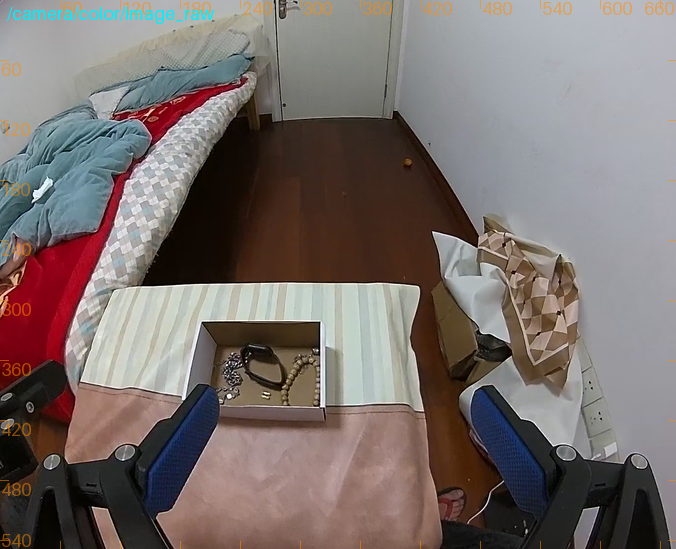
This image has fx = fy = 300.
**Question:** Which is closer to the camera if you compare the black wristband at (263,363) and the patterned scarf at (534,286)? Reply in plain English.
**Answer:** The black wristband, I think.

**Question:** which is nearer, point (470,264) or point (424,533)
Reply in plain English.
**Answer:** Pretty sure it's point (424,533).

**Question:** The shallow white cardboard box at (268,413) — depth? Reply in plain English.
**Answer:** 35 centimetres, roughly.

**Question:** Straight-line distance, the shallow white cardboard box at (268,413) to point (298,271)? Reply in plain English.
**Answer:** Roughly 83 centimetres in a straight line.

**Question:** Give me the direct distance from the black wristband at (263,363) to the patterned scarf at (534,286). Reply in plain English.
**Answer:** Somewhere around 69 centimetres.

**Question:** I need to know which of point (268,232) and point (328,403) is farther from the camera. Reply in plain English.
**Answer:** I think point (268,232).

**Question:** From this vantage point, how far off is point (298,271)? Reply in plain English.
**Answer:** 116 centimetres or so.

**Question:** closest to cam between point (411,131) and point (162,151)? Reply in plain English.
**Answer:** Looks like point (162,151).

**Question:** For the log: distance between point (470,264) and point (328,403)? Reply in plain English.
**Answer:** Looks like 70 centimetres.

